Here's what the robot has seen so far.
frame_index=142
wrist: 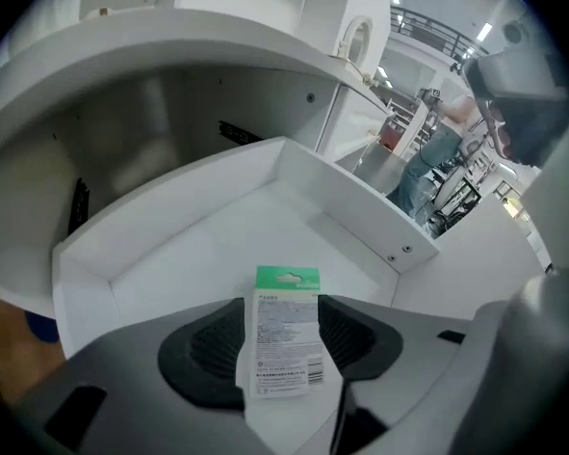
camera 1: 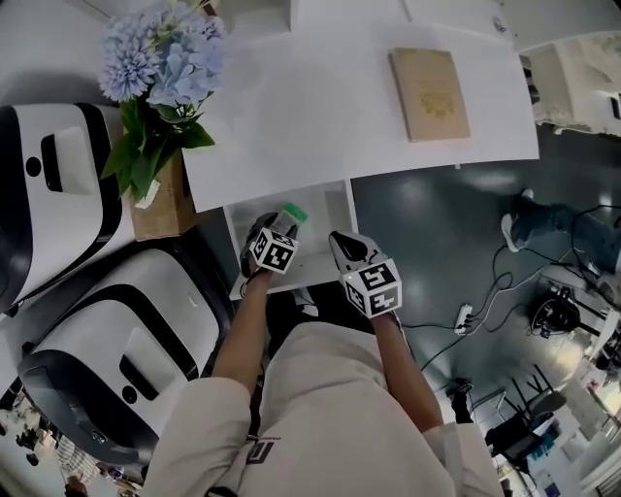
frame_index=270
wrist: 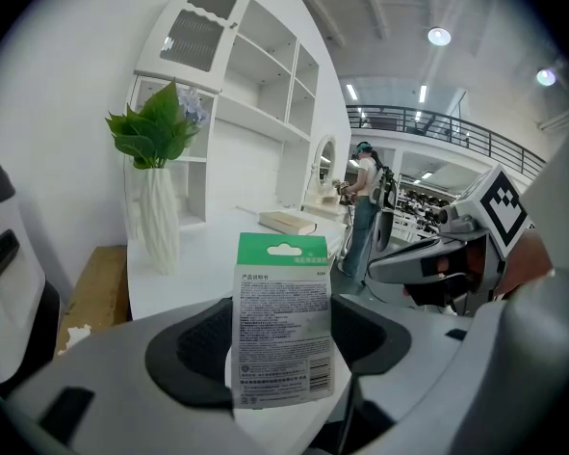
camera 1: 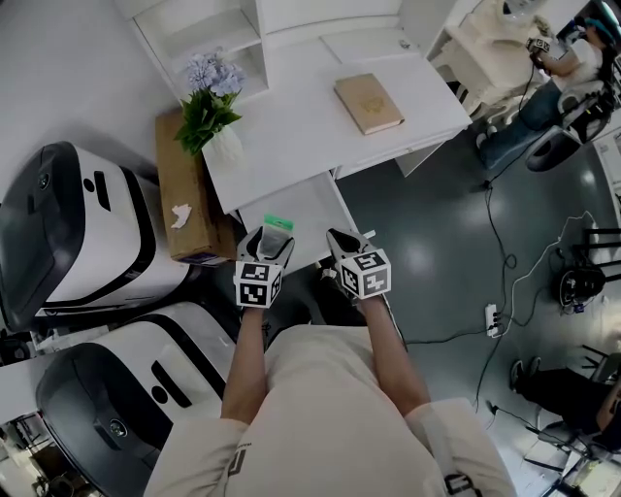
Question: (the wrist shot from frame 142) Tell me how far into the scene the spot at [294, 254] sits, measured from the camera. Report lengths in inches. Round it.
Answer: 8 inches

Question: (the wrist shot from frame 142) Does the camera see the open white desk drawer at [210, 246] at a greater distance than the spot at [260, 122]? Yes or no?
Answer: no

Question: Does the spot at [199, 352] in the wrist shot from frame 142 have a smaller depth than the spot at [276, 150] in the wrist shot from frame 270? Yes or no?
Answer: yes

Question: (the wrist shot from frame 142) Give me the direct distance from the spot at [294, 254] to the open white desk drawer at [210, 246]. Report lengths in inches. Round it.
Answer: 4 inches

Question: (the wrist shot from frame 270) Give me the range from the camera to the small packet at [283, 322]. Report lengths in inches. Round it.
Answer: 3 inches

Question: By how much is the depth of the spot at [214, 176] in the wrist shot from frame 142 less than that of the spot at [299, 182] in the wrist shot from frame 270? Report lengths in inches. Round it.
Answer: 35 inches

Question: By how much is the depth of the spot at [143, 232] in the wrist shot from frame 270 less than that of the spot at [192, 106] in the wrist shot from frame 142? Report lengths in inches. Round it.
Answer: 6 inches

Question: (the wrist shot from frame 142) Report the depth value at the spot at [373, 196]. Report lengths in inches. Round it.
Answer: 7 inches

